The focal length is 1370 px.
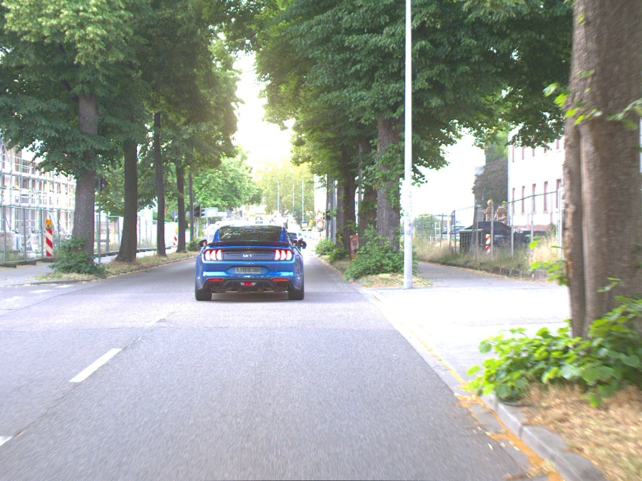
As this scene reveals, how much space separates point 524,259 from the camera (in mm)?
38107

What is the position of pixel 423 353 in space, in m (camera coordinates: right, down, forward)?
(1.11, 1.22, 14.93)

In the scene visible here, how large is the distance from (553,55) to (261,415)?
28784 millimetres

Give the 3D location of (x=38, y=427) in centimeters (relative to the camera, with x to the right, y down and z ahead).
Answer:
(-196, 129, 954)

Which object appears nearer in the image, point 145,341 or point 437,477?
point 437,477

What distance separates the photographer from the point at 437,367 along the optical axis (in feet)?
44.3

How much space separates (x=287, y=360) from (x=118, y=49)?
2420cm

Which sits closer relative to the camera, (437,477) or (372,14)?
(437,477)

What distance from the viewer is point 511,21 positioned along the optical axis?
105 ft

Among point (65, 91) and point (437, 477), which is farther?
point (65, 91)

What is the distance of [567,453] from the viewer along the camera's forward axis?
8.12 meters

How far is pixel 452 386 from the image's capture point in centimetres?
1204

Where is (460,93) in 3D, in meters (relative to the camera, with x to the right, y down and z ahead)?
(3.37, -3.52, 33.25)

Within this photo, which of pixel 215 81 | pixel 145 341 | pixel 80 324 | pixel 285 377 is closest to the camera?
pixel 285 377

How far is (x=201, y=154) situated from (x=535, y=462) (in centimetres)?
6681

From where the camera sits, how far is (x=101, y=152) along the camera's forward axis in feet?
128

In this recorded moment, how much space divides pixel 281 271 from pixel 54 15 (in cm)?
1197

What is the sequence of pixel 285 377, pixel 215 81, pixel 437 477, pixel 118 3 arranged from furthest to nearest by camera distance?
1. pixel 215 81
2. pixel 118 3
3. pixel 285 377
4. pixel 437 477

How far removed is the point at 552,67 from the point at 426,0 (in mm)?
5269

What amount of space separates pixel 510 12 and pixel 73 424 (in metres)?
23.5

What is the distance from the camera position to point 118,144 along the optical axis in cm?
3861

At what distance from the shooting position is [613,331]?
9561 mm

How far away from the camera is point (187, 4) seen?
47.8 metres
